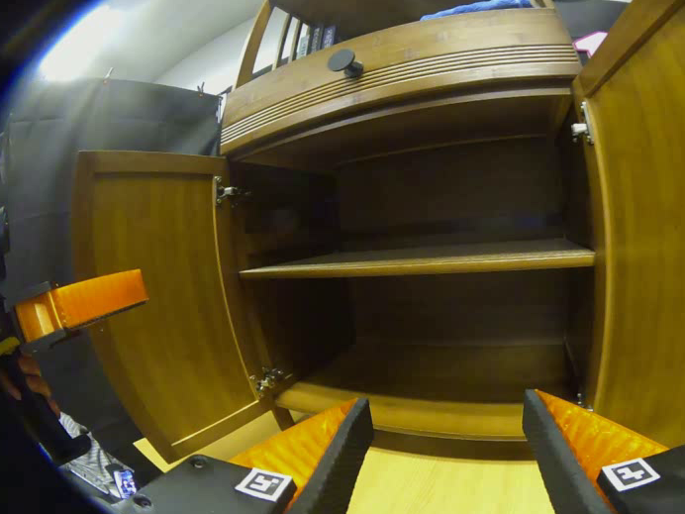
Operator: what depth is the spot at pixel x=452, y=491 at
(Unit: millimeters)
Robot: roughly 335 millimeters
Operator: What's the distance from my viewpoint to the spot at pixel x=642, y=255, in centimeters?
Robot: roughly 14.9 centimeters
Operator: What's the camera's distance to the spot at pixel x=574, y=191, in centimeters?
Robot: roughly 35.3 centimeters
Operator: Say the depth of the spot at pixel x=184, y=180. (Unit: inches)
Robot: roughly 18.5 inches
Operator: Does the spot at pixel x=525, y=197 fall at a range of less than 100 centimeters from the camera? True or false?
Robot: true
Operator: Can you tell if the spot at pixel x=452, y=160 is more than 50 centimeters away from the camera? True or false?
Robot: true
